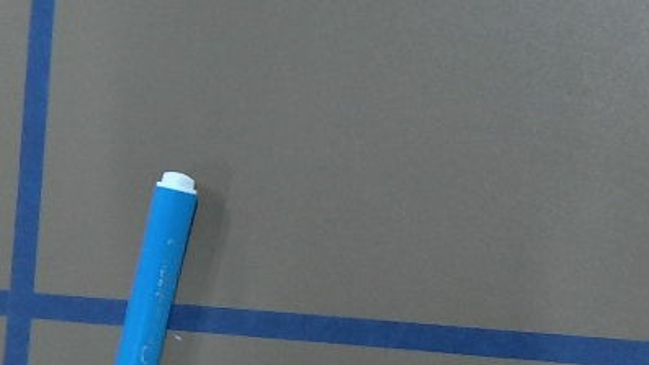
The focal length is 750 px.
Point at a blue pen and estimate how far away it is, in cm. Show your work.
Location: (172, 210)
Edges: (119, 350), (158, 359)
Apparent span = √((158 − 119)² + (359 − 350)²) = 40 px
Real span ≈ 1.5 cm
Depth = focal length × real span ÷ apparent span = 750 × 1.5 ÷ 40 = 28.1 cm
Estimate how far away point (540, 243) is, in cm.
26.9
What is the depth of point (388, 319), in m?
0.274
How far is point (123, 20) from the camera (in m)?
0.293
